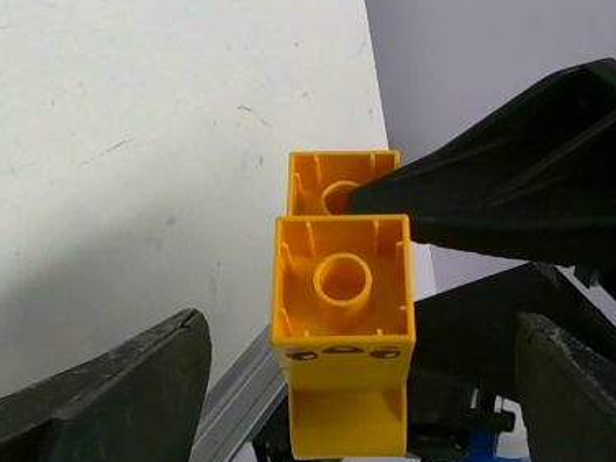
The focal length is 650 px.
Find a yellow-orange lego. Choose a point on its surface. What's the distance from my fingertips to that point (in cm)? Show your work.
Where the fingertips would meet: at (359, 325), depth ≈ 14.9 cm
Yellow-orange lego: at (341, 312), depth ≈ 14.6 cm
Ahead = object depth - fingertip depth = 14.6 - 14.9 = -0.3 cm
Right of the fingertips ≈ -0.4 cm
Down from the fingertips ≈ -0.3 cm
Straight-line distance = √(ahead² + right² + down²) = √((-0.3)² + (-0.4)² + (-0.3)²) = 0.6 cm
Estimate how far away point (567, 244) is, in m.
0.154
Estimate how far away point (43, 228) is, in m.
0.276
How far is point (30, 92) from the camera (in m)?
0.269
